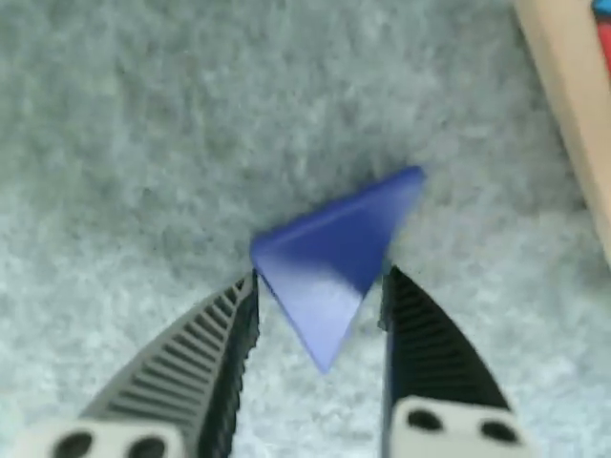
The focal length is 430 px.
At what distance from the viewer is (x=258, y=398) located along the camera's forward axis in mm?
143

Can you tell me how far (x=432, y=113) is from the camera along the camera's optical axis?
0.10 meters

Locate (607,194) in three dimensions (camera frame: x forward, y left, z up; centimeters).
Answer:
(11.3, -7.9, 0.9)

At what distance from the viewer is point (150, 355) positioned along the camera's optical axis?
9.1cm

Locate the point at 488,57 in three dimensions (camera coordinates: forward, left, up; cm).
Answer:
(10.0, -4.2, 3.9)

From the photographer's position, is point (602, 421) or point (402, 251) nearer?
point (402, 251)

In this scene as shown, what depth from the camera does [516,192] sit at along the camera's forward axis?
0.12 metres

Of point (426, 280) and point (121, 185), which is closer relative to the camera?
point (121, 185)

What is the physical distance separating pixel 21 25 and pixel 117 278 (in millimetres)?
62

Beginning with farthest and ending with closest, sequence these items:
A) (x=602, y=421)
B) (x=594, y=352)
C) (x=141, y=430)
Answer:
(x=602, y=421), (x=594, y=352), (x=141, y=430)

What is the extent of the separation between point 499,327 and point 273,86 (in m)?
0.10

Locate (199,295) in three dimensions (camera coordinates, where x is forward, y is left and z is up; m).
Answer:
(0.121, 0.029, -0.019)

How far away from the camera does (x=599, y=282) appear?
0.453 ft

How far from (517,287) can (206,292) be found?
0.09 metres

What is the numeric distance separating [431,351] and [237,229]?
0.06 meters

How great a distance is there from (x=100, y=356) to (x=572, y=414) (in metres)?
0.17

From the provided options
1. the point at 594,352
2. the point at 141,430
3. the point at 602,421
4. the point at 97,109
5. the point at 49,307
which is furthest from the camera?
the point at 602,421

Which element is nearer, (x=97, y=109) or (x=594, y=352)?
(x=97, y=109)

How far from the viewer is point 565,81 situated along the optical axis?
0.10m

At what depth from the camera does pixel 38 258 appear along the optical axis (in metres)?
0.11

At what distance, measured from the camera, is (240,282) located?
117 millimetres

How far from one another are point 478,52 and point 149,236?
0.297ft

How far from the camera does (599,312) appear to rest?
145mm
